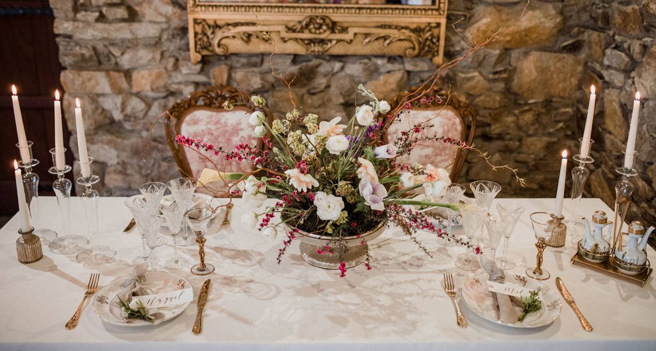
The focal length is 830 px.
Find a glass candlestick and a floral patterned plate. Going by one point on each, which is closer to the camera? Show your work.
Glass candlestick: at (65, 212), depth ≈ 221.5 cm
Floral patterned plate: at (489, 312), depth ≈ 191.3 cm
Depths: 191.3 < 221.5
Closer: floral patterned plate
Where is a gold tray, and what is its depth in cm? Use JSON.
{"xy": [612, 269], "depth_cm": 208.8}
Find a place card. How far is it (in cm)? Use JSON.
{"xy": [164, 299], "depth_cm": 192.6}
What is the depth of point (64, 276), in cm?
204.6
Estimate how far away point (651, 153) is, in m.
2.62
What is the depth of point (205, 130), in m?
2.84
